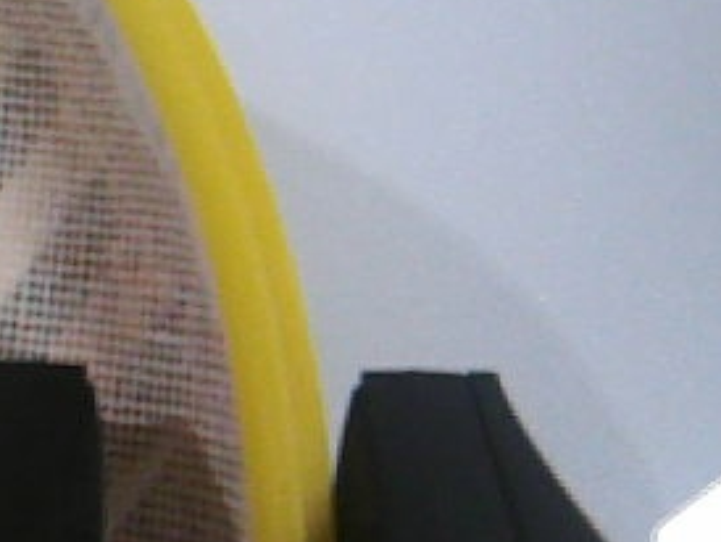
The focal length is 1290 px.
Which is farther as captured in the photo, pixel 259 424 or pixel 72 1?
pixel 72 1

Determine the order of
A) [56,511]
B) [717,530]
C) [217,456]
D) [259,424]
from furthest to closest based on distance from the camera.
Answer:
[717,530]
[217,456]
[259,424]
[56,511]

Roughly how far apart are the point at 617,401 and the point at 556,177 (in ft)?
0.133

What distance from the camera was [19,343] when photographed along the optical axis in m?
0.138

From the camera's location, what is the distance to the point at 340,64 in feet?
0.780

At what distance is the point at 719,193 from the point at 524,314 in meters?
0.042

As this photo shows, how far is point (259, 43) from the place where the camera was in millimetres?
237

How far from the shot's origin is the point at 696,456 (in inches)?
9.29

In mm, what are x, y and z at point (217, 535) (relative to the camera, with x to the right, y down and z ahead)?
(-15, 26, 132)

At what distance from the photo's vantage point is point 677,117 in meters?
0.242

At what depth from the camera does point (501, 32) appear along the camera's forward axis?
9.48 inches

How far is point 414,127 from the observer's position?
0.238m

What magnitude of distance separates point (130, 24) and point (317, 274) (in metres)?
0.124

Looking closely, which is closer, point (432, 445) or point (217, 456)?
point (432, 445)

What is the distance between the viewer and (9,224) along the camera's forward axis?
139mm

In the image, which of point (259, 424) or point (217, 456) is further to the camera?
point (217, 456)

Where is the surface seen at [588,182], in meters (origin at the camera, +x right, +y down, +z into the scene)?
(0.041, -0.016, 0.239)

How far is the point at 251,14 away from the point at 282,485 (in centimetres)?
14.2

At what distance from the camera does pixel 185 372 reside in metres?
0.134

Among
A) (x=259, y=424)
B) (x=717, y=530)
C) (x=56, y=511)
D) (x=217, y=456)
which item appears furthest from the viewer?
(x=717, y=530)

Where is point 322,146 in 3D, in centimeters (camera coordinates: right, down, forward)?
(-0.7, -2.3, 23.6)

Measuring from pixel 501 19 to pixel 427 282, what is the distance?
0.051m

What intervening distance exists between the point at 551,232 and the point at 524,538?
14.8cm
